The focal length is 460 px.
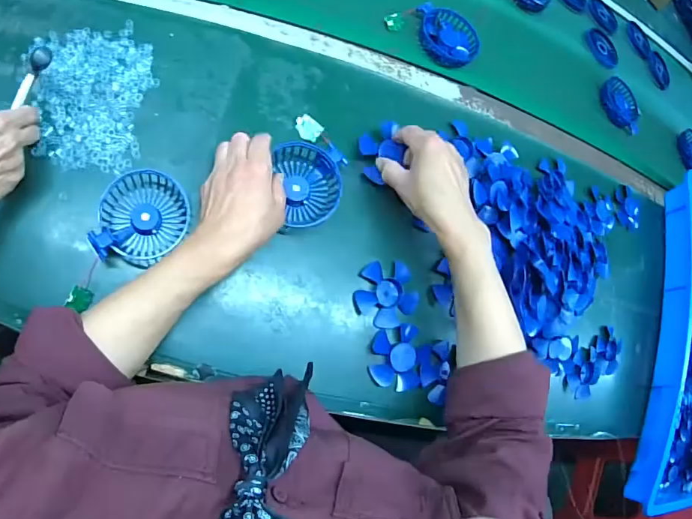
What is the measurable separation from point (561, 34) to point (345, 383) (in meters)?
0.695

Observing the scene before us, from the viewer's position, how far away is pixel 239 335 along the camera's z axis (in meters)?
0.453

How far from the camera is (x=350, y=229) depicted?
0.509m

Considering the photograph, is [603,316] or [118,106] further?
[603,316]

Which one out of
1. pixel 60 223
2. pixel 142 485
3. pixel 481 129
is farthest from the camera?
pixel 481 129

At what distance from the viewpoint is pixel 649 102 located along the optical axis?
2.430 ft

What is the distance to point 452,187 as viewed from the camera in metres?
0.433

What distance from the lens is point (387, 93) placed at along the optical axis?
0.550m

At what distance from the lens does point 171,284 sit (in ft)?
1.217

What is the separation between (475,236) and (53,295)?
41.9 centimetres

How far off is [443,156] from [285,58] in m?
0.232

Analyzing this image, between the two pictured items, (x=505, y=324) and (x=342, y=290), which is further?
(x=342, y=290)

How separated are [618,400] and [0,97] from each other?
963 mm

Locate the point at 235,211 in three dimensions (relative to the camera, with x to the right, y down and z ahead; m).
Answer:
(-0.096, -0.041, 0.391)

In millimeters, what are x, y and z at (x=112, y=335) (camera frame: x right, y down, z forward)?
(-193, 69, 351)

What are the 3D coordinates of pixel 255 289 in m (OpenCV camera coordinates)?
(-0.091, 0.030, 0.463)

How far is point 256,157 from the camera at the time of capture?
0.412 metres

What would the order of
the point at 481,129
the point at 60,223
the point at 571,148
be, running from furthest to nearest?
the point at 571,148
the point at 481,129
the point at 60,223

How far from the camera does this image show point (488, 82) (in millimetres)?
610

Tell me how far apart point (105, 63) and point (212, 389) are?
38.0 centimetres

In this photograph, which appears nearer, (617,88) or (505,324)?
(505,324)

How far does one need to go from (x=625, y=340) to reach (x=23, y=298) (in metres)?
0.820

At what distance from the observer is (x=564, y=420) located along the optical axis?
56.7cm
